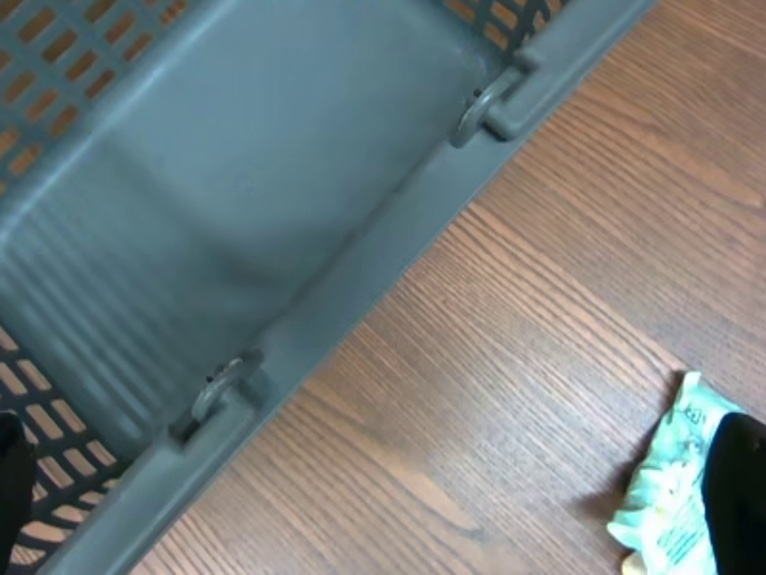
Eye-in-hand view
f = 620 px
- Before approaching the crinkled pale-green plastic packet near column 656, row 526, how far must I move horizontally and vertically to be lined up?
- Slide 7.0 inches right and 8.9 inches down.
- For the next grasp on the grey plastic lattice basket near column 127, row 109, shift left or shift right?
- Left.
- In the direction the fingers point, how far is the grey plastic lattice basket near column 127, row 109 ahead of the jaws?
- That'd be 14.6 inches.
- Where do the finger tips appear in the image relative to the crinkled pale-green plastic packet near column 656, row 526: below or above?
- In the image, the finger tips are above the crinkled pale-green plastic packet near column 656, row 526.
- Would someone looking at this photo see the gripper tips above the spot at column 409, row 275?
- No.
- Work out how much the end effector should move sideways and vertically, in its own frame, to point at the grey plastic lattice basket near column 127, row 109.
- The gripper should go 6.1 inches left and 1.8 inches down.
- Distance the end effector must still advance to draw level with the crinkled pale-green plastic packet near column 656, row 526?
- 6.6 inches from the fingertips.
